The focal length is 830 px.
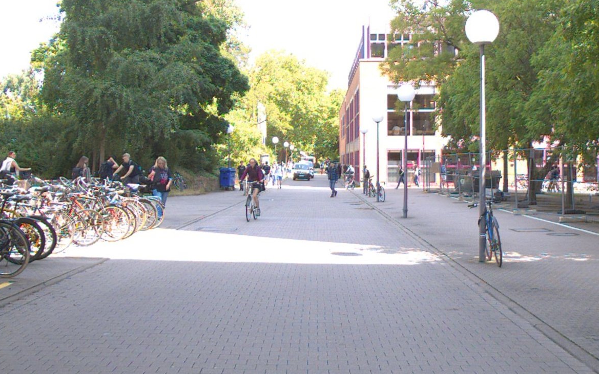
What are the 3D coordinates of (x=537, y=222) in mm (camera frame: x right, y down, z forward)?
(6452, 926, 22173)

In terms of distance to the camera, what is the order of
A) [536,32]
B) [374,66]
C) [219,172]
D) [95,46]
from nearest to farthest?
[536,32] < [95,46] < [219,172] < [374,66]

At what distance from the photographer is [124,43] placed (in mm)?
36137

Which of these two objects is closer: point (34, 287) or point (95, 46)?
point (34, 287)

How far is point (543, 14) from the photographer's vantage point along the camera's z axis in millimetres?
27884

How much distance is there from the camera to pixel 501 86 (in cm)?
3152

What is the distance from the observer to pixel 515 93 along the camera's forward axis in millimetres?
27798

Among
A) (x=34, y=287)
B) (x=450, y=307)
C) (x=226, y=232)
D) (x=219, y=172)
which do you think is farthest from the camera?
(x=219, y=172)

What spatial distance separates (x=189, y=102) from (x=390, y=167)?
23.5 metres

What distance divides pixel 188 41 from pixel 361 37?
20.1 metres

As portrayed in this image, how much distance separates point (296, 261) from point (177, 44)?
3406 cm

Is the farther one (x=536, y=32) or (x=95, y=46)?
(x=95, y=46)

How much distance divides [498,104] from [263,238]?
12598mm

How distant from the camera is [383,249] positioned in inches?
632

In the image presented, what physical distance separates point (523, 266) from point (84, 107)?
979 inches

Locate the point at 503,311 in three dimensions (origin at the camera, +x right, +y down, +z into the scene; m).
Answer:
(2.27, 1.33, 9.14)

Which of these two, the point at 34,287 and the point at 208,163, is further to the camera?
the point at 208,163

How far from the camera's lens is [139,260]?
13.7 m

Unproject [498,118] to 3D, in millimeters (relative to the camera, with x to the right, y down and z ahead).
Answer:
(6768, -2203, 27749)

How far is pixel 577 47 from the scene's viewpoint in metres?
13.9

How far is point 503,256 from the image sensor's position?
13508 millimetres

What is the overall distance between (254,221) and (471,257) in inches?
400

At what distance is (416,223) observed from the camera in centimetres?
2313
